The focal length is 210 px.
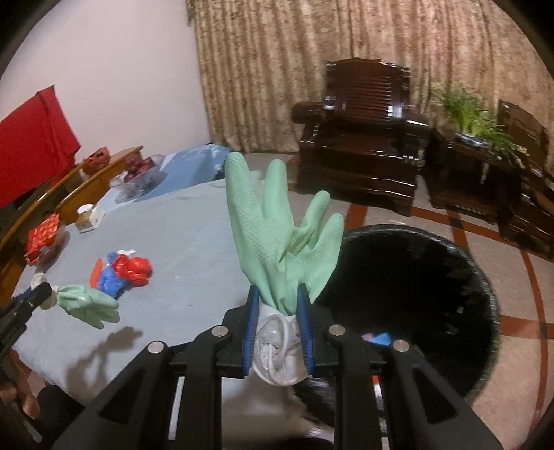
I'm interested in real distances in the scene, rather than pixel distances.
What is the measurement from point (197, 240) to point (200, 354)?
1.293 ft

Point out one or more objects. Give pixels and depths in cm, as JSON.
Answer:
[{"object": "bin", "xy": [416, 277], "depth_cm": 33.7}]

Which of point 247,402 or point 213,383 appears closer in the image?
point 213,383

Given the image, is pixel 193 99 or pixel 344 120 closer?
pixel 344 120

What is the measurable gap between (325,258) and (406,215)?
1318 mm

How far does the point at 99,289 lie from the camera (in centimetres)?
30.0

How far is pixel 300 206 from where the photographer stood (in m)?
1.382

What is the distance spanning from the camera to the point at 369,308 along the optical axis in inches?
15.61

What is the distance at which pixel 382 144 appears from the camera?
1.235 m

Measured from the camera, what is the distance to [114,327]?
0.907 feet

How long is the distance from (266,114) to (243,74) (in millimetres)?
549

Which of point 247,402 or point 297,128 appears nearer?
point 247,402

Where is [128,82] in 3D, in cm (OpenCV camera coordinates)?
(-141.6, -146.6, 123.9)

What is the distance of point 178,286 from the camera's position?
339mm

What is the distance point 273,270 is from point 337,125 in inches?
69.69

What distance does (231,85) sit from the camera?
1.933 m

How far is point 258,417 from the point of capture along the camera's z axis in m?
0.177

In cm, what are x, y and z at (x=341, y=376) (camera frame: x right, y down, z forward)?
(2.0, 4.4, 5.4)
